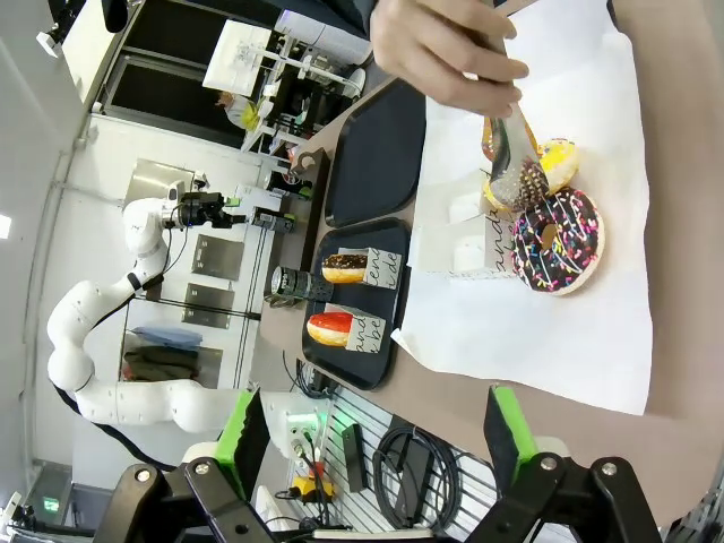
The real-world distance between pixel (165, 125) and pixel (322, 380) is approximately 396.2 cm.
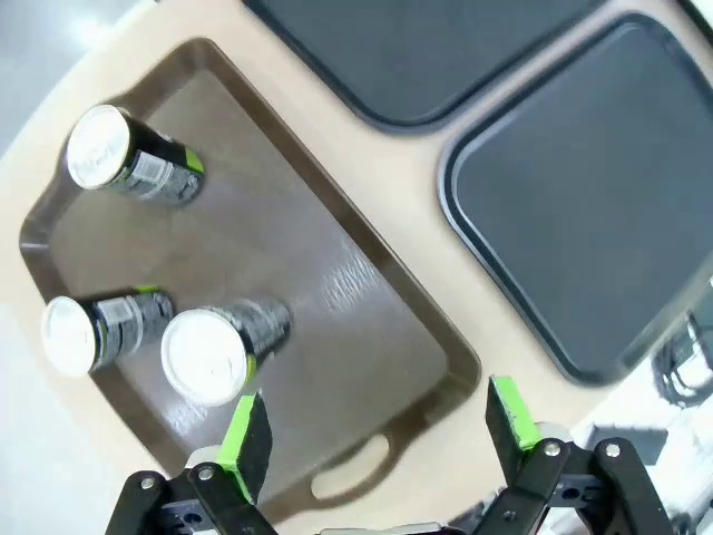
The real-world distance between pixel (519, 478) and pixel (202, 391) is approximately 17.8 cm.
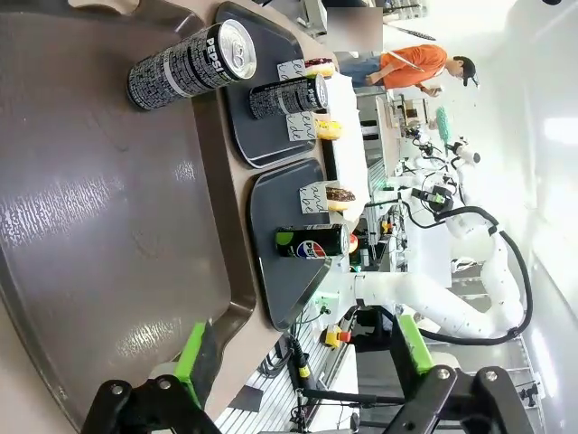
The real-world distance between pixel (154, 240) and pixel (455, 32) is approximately 442.2 cm.
